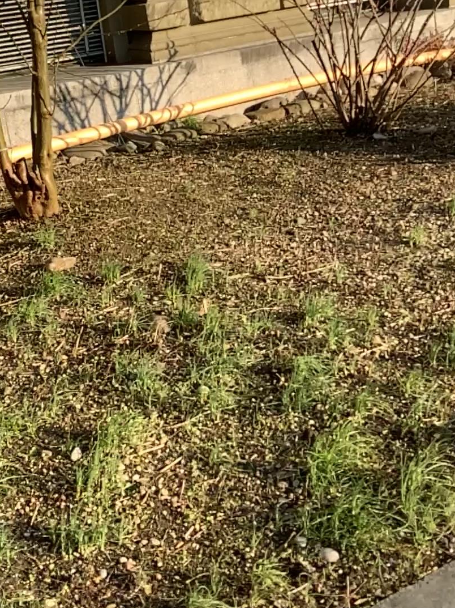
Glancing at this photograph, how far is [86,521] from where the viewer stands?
243 cm

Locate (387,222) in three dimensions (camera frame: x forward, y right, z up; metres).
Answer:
(4.46, 0.79, 0.40)

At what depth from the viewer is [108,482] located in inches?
101

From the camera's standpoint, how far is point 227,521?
2436mm

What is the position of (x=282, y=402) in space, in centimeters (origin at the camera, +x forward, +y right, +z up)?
(292, 17, -31)

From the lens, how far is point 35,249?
4.33 meters

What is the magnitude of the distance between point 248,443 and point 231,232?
186cm

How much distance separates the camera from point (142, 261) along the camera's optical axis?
161 inches

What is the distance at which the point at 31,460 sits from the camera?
268 centimetres

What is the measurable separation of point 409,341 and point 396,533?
1034mm

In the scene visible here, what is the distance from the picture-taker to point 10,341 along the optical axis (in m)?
3.39

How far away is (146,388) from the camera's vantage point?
3.03 meters

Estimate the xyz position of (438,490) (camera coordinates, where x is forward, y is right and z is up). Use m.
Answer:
(2.43, 0.55, -0.49)

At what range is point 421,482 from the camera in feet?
8.12
